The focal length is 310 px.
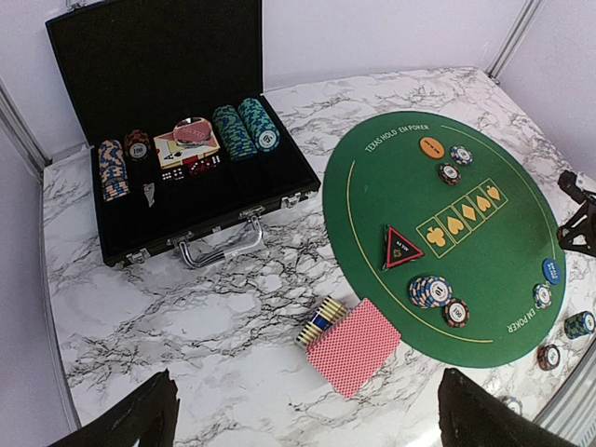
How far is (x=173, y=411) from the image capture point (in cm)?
9.1

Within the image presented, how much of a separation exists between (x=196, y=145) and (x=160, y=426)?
0.41m

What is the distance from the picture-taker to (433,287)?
375 millimetres

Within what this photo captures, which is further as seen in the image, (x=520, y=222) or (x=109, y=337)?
(x=520, y=222)

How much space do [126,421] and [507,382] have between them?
0.46 metres

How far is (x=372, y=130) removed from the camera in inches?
20.73

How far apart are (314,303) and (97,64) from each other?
42.1 cm

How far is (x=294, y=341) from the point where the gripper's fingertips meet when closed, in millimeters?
263

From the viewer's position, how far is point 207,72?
41.4 centimetres

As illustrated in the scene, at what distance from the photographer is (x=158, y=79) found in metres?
0.38

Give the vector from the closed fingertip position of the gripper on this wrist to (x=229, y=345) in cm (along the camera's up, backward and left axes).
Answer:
(-7.9, -24.0, 8.5)

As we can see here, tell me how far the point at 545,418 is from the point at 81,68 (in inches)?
32.26

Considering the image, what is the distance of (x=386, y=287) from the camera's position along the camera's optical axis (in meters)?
0.39

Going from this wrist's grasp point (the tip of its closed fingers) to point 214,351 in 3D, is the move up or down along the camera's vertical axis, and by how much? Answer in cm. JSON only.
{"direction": "down", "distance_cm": 8.5}

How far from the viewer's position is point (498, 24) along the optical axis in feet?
2.05

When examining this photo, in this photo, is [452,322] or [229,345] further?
[452,322]

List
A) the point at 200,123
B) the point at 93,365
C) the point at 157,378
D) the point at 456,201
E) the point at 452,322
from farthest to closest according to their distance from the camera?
the point at 456,201
the point at 200,123
the point at 452,322
the point at 93,365
the point at 157,378

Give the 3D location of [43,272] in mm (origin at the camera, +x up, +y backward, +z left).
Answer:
(-62, -345, 378)

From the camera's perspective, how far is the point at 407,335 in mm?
361

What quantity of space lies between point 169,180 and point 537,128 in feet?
2.91

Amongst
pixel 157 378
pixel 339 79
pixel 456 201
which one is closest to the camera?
pixel 157 378

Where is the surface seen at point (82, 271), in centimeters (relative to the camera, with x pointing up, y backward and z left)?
(-5.6, -34.5, 29.5)

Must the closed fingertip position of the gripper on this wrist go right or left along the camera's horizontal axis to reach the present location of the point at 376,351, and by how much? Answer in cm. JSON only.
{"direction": "right", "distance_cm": 7.7}

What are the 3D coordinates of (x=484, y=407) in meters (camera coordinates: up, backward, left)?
(-0.046, -0.064, -0.047)

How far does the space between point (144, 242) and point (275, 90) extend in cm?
37.2

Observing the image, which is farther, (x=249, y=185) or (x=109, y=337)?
(x=249, y=185)

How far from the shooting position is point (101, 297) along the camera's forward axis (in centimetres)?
33.4
